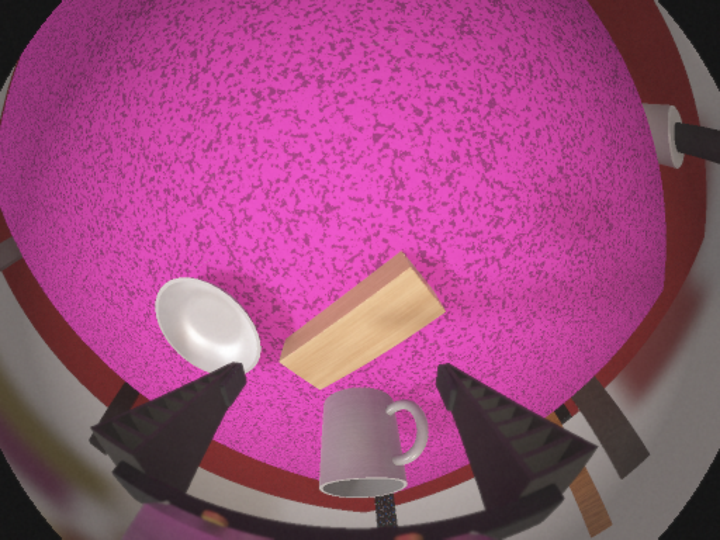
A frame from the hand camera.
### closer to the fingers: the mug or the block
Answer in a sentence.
The jaws are nearer to one of the mug and the block, namely the block.

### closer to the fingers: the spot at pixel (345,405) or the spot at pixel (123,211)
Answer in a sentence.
The jaws are nearer to one of the spot at pixel (345,405) and the spot at pixel (123,211), namely the spot at pixel (345,405).

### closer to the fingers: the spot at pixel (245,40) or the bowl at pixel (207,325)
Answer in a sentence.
The jaws are nearer to one of the spot at pixel (245,40) and the bowl, namely the bowl.

